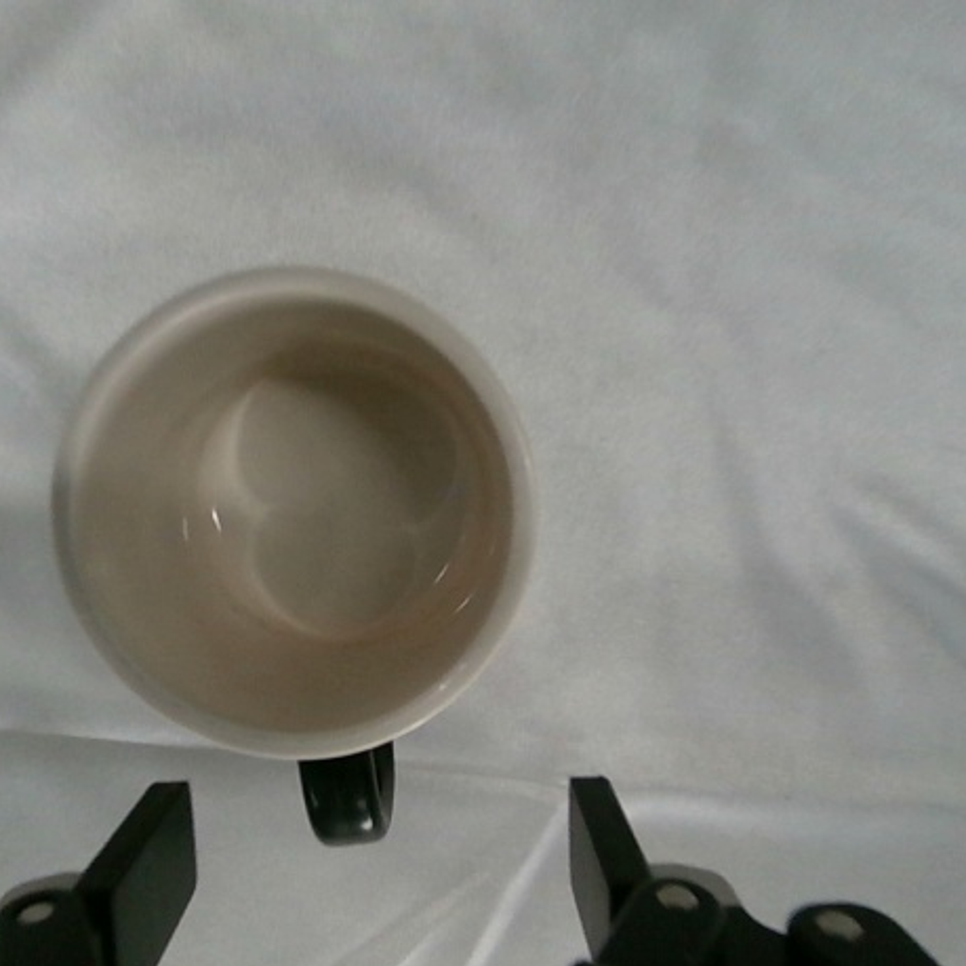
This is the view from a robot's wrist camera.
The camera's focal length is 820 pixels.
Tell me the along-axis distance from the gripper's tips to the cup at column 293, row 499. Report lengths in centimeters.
9.1
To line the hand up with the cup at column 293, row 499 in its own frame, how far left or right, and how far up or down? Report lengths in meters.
0.032 left, 0.052 up
